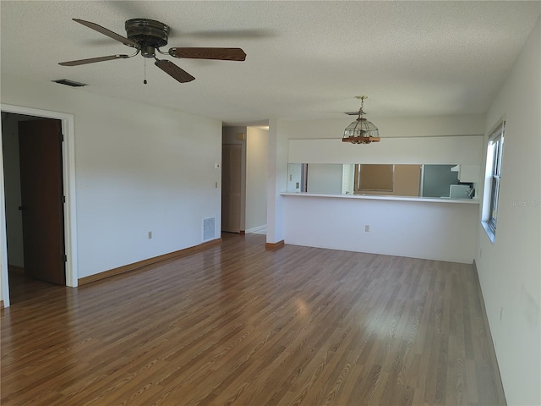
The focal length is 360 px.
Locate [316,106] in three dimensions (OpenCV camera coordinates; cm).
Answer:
(66, -136, 507)

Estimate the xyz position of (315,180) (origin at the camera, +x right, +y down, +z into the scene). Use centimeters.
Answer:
(88, -43, 690)

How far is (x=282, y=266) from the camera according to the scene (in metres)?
5.38

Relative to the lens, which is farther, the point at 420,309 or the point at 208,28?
the point at 420,309

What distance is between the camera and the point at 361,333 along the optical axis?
10.3 feet

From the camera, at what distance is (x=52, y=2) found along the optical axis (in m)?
1.99

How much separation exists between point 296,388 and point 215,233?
4.74 m

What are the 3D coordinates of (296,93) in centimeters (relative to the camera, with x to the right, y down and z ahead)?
(30, -129, 418)

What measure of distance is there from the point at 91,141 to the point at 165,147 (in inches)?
49.8

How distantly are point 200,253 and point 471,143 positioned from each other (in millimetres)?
4713

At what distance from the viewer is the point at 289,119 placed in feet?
21.2

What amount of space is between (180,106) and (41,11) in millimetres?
3117

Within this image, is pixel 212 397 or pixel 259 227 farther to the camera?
pixel 259 227

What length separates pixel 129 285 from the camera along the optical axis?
14.4 ft

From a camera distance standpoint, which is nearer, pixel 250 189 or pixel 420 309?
pixel 420 309

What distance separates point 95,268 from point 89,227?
0.54 metres

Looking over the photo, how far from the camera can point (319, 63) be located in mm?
2969

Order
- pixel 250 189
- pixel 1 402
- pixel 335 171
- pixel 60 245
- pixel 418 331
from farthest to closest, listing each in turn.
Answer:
1. pixel 250 189
2. pixel 335 171
3. pixel 60 245
4. pixel 418 331
5. pixel 1 402

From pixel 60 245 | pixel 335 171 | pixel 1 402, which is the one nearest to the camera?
pixel 1 402

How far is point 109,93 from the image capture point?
439cm

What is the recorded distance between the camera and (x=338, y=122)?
20.8 feet

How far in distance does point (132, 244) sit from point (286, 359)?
10.5 ft

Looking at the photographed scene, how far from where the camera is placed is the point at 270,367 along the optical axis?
2.60 m
